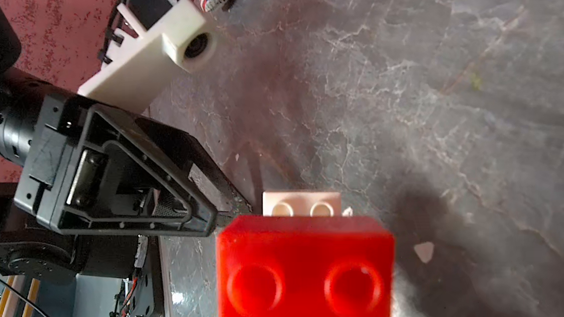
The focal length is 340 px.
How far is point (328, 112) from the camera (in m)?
0.213
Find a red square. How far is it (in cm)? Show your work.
Pixel: (303, 271)
Opposite edges: (219, 314), (390, 314)
Size in the image = 390 - 219 = 171 px
Real size ≈ 3.1 cm
Distance from the camera = focal length × real size / size in the image = 340 × 3.1 / 171 = 6.2 cm
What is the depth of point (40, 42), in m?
0.509
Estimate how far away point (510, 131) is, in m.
0.129
